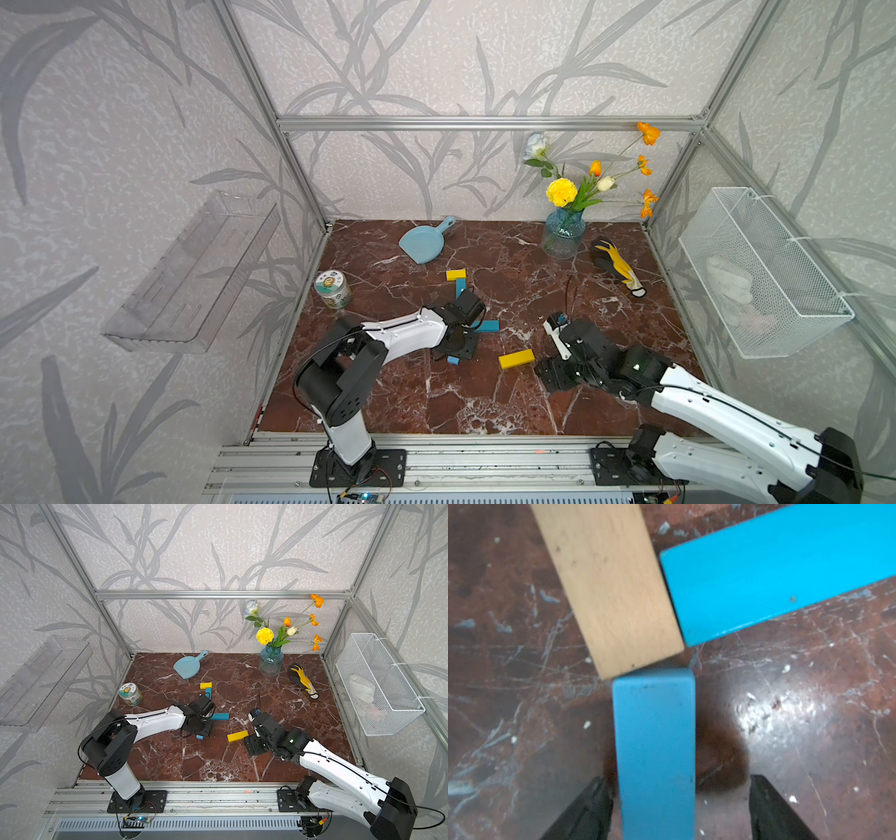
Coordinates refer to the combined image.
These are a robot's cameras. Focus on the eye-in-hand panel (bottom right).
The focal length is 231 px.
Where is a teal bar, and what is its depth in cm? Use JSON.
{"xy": [803, 552], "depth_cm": 7.2}
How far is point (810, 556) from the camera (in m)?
0.07
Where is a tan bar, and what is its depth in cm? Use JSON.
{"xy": [595, 560], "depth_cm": 7.0}
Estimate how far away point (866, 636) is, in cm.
9.4
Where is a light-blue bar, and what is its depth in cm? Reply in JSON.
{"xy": [654, 766], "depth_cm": 8.5}
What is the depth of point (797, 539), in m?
0.07
